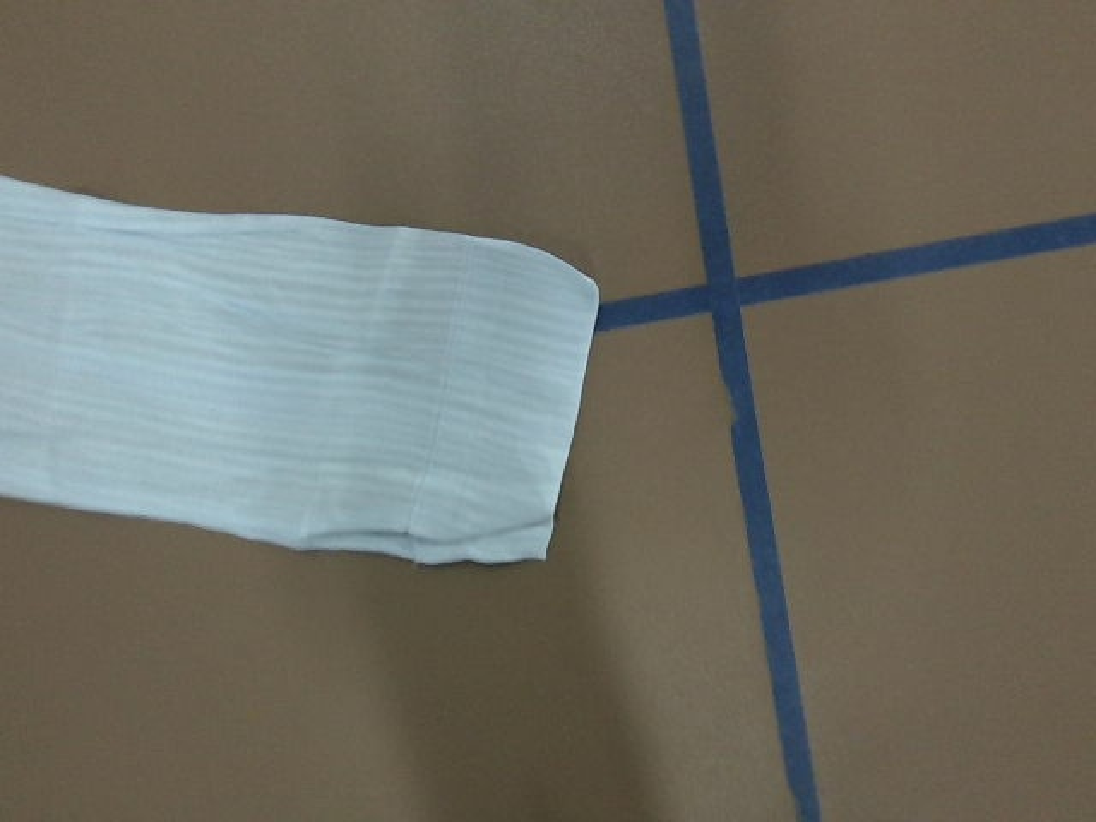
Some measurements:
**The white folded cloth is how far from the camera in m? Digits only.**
0.299

